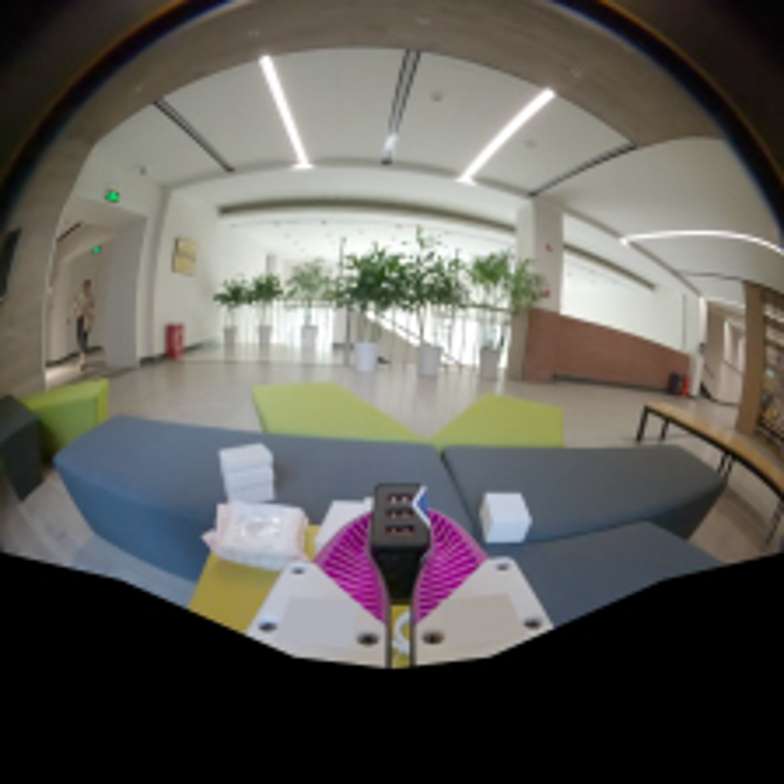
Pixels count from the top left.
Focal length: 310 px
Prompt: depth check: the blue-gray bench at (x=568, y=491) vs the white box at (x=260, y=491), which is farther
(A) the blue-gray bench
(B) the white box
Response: A

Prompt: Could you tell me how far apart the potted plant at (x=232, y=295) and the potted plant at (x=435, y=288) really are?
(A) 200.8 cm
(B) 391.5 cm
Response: B

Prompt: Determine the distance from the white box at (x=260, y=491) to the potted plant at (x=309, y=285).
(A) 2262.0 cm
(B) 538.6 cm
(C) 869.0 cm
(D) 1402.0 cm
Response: B

